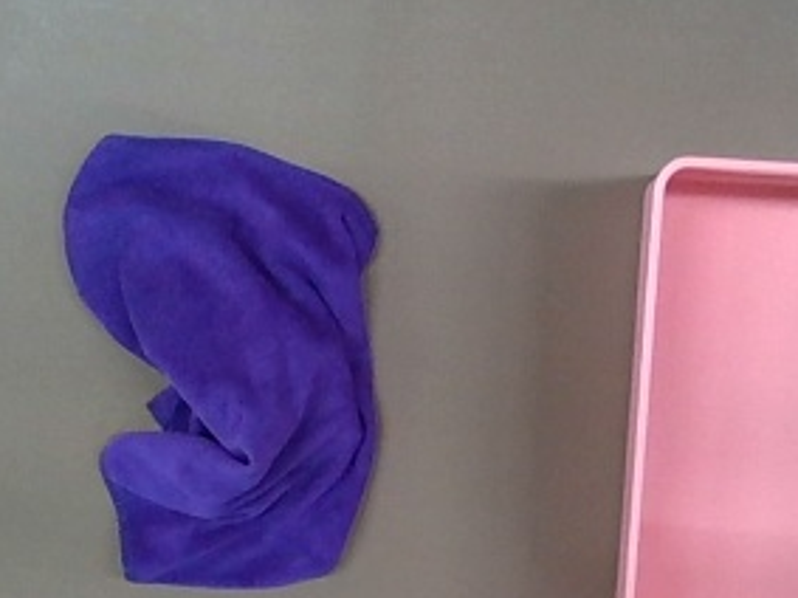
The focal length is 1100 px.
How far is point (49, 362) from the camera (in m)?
0.594
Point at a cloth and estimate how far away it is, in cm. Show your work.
Pixel: (218, 258)
Opposite edges: (219, 142), (219, 585)
Span in the image = 585 − 142 = 443 px
Real span ≈ 24.2 cm
Distance from the camera = focal length × real span / span in the image = 1100 × 24.2 / 443 = 60.1 cm
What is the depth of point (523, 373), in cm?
59.3
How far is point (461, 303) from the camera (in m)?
0.586
